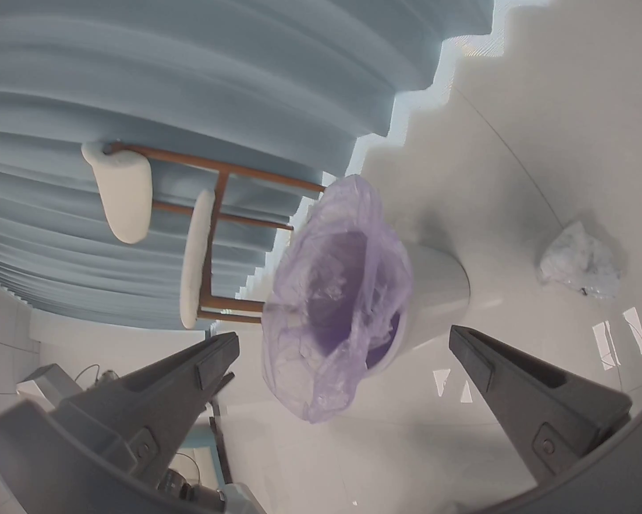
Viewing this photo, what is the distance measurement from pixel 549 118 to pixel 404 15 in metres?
0.364

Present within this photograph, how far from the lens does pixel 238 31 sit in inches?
12.29

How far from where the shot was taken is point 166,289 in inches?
56.86

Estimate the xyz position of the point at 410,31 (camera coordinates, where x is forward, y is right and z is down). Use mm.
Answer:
(329, 184, -484)

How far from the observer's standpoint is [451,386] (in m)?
0.396

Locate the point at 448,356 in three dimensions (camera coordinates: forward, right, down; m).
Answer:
(0.414, 0.252, 0.211)

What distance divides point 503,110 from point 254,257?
1.170 meters

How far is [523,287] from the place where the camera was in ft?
0.988

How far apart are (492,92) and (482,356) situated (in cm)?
54.6

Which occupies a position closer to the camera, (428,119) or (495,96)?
(495,96)

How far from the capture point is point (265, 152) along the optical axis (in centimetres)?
65.3

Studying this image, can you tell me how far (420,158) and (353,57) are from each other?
0.298 m

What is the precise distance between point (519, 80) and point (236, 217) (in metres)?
1.008

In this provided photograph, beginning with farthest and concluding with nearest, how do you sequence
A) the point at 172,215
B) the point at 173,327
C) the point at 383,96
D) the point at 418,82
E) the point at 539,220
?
1. the point at 173,327
2. the point at 172,215
3. the point at 383,96
4. the point at 418,82
5. the point at 539,220

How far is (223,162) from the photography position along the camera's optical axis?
0.611m

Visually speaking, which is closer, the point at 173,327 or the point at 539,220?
the point at 539,220

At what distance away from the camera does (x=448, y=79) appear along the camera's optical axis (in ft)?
1.352

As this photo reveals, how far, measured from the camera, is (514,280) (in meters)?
0.316

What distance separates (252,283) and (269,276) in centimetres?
25.8

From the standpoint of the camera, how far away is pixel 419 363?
1.532 feet

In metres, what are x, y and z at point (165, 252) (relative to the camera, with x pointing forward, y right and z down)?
(0.984, -0.728, -0.002)

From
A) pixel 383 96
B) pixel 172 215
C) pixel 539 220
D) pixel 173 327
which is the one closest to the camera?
pixel 539 220

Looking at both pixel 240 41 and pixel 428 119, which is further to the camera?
pixel 428 119
